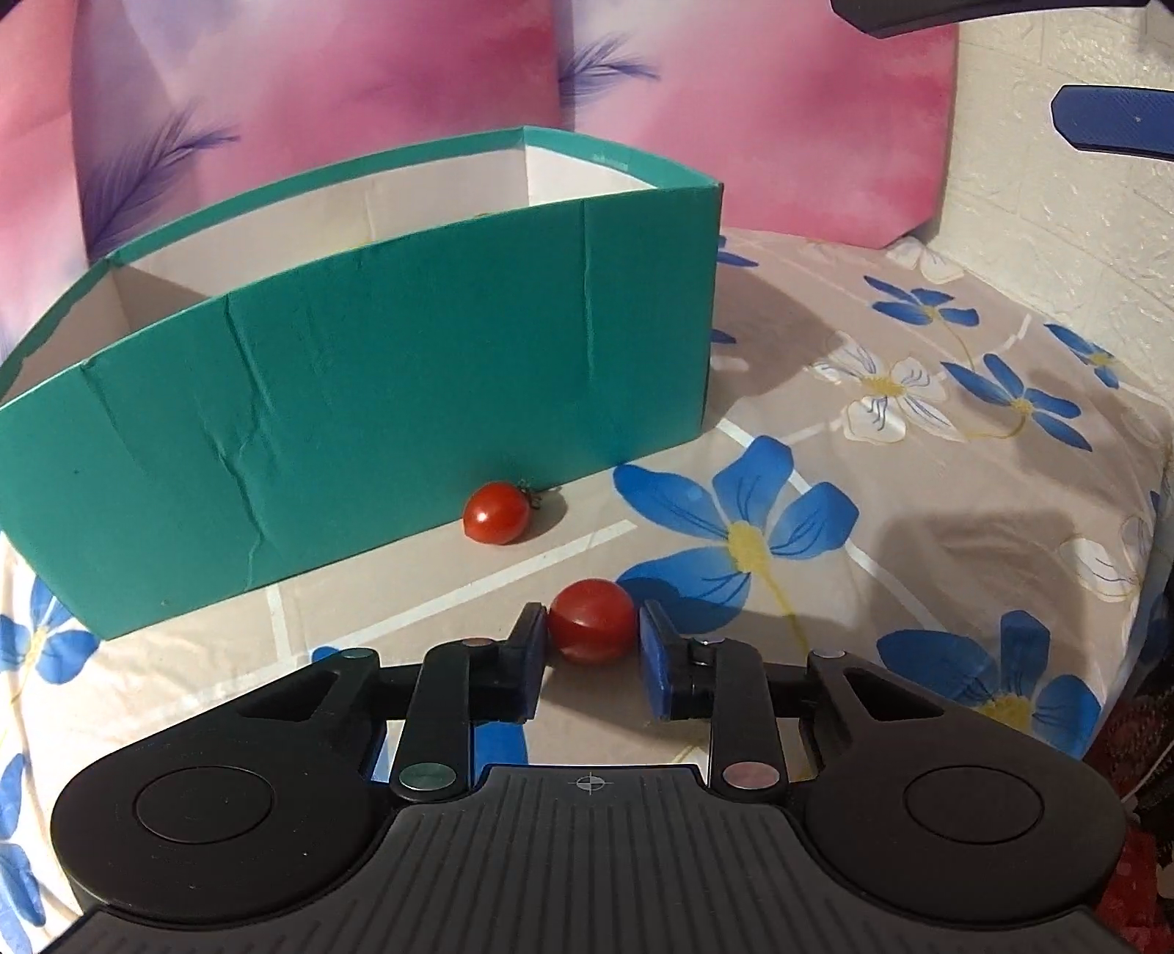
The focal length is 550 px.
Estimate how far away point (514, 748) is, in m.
0.141
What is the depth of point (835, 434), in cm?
23.4
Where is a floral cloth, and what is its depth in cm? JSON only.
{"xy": [918, 470], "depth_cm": 21.7}
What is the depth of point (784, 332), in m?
0.305
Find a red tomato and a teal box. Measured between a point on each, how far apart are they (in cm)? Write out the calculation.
Red tomato: pixel (591, 621), depth ≈ 13.6 cm
Teal box: pixel (353, 397), depth ≈ 15.0 cm
Gap in the image plane ≈ 9.2 cm
Depth gap = 15.0 - 13.6 = 1.4 cm
Straight-line distance = √(gap in the image plane² + depth gap²) = √(9.2² + 1.4²) = 9.3 cm
